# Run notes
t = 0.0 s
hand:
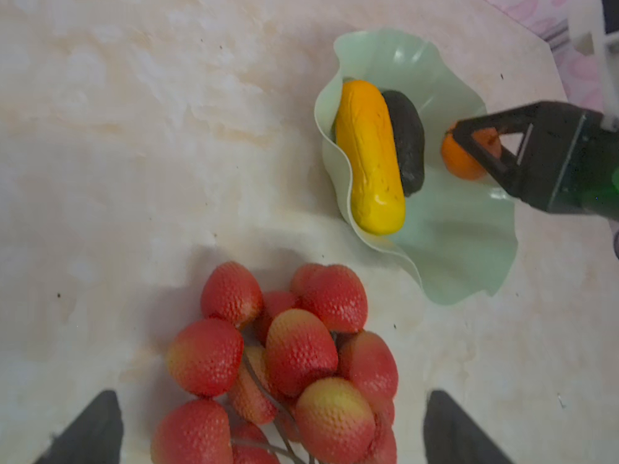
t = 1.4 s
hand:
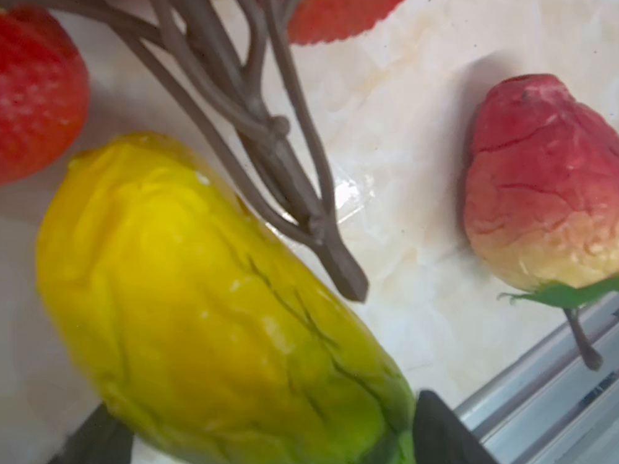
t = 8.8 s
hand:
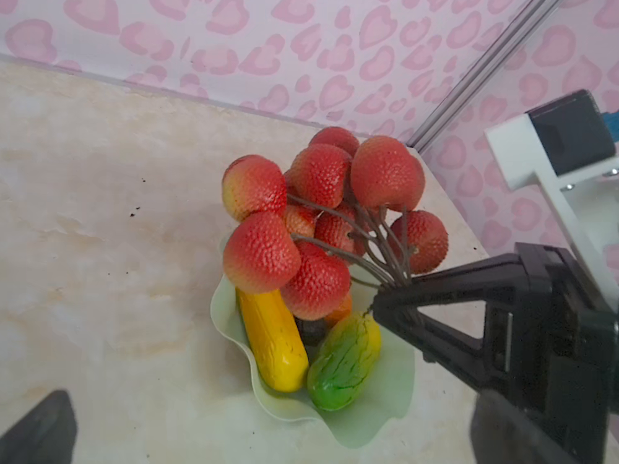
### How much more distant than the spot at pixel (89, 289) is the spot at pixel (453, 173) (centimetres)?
58.4 cm.

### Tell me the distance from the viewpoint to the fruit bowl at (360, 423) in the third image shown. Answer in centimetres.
38.3 cm.

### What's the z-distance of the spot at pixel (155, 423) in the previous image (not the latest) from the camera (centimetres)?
7.5 cm.

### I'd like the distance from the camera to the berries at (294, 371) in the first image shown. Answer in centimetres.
22.4 cm.

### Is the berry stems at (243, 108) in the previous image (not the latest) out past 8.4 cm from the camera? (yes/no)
No.

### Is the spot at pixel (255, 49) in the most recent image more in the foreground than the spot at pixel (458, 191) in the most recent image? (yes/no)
Yes.

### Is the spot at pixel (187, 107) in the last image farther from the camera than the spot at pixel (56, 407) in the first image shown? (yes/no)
Yes.

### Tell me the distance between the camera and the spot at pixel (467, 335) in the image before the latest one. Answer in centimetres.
17.6 cm.

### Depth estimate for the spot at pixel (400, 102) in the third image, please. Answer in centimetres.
86.2 cm.

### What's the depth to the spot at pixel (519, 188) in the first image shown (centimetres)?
30.5 cm.

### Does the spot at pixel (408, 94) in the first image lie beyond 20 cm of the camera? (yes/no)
Yes.

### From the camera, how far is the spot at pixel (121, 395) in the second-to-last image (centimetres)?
7.2 cm.

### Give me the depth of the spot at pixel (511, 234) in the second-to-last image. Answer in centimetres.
13.3 cm.

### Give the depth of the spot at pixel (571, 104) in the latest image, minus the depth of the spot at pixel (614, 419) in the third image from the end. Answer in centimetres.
-34.9 cm.

